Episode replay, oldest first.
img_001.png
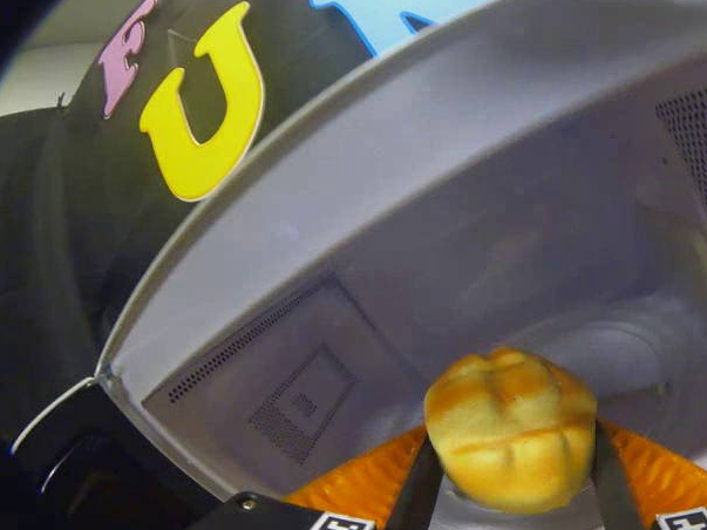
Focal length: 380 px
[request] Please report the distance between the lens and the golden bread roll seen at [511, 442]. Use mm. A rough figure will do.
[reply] about 95 millimeters
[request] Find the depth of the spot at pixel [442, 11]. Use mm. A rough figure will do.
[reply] about 336 millimeters
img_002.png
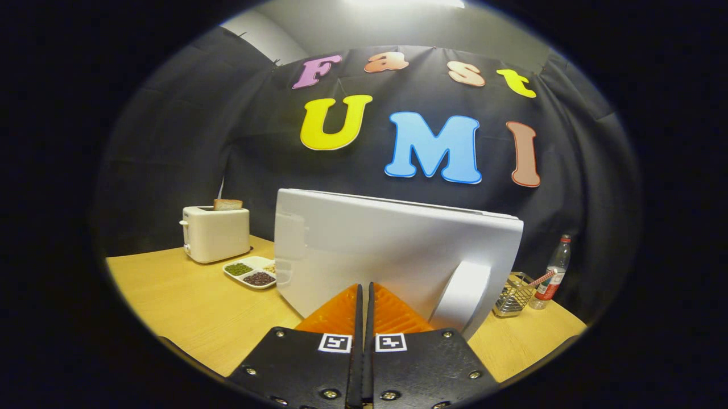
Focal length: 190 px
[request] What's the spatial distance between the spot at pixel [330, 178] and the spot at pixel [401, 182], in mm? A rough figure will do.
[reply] about 259 millimeters
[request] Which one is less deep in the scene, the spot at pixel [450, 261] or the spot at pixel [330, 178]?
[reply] the spot at pixel [450, 261]
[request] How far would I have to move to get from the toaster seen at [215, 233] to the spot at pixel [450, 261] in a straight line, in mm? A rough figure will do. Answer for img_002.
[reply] about 537 millimeters
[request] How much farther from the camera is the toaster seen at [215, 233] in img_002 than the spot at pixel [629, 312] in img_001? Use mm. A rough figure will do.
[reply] 140 millimeters
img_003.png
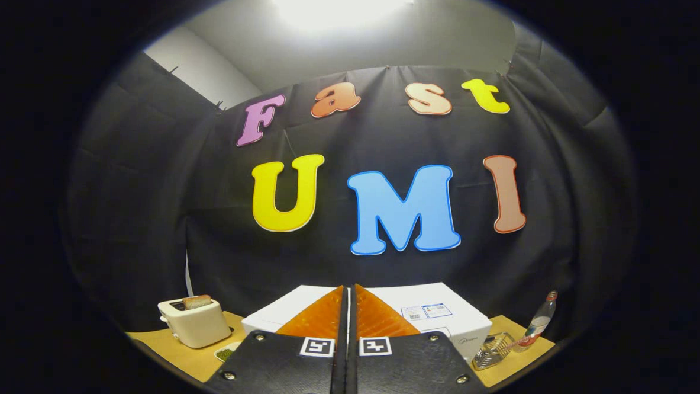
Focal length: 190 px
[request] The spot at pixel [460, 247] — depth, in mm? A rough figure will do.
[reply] about 477 millimeters
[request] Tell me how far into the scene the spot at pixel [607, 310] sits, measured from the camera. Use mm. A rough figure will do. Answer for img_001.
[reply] about 256 millimeters
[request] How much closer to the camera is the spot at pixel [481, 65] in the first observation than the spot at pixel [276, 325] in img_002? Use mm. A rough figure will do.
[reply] 158 millimeters
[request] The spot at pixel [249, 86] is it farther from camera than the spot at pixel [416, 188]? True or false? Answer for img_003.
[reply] true
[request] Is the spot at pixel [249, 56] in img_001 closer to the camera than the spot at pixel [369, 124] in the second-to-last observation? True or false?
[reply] true
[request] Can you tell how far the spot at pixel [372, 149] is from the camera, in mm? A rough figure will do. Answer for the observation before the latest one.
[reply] about 630 millimeters
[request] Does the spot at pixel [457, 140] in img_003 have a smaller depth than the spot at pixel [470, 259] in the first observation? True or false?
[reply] false
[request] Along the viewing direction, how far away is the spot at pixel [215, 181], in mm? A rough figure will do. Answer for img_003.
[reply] about 731 millimeters
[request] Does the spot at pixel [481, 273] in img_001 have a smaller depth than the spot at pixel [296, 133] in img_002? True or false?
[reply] true
